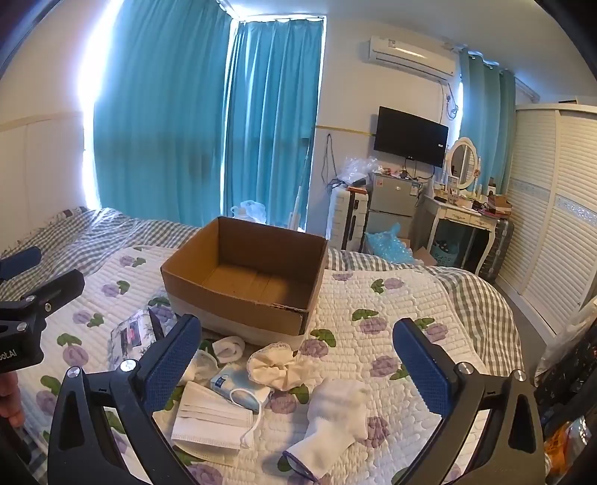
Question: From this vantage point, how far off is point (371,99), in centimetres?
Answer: Point (371,99) sits about 164cm away.

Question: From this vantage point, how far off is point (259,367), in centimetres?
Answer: Point (259,367) sits about 24cm away.

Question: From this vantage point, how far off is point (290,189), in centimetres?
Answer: Point (290,189) sits about 215cm away.

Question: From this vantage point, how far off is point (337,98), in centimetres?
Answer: Point (337,98) sits about 169cm away.

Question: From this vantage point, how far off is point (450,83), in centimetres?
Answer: Point (450,83) sits about 139cm away.

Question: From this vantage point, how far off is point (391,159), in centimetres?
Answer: Point (391,159) sits about 181cm away.

